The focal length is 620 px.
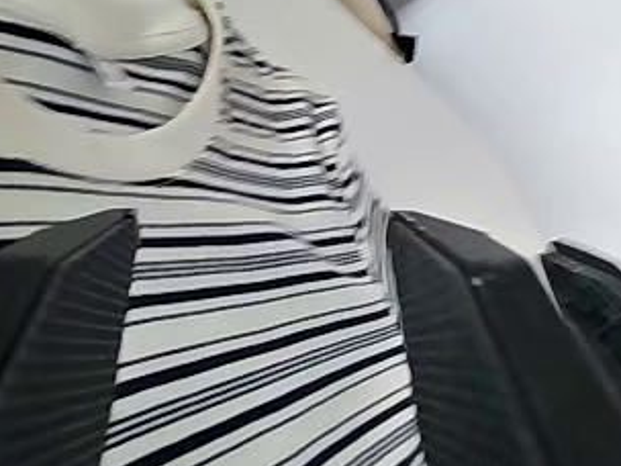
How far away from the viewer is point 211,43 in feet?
0.78

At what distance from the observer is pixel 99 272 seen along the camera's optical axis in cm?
8.4

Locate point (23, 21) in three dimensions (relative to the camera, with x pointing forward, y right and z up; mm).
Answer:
(170, -82, 61)

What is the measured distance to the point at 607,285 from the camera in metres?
0.29

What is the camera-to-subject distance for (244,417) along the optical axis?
0.575 ft

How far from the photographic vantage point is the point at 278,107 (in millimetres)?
289

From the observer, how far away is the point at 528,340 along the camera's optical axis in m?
0.06

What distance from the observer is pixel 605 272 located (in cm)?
30.3

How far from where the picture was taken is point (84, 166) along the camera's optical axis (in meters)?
0.17

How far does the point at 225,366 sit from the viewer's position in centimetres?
17.8

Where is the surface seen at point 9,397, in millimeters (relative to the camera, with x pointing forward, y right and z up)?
(58, -28, -15)
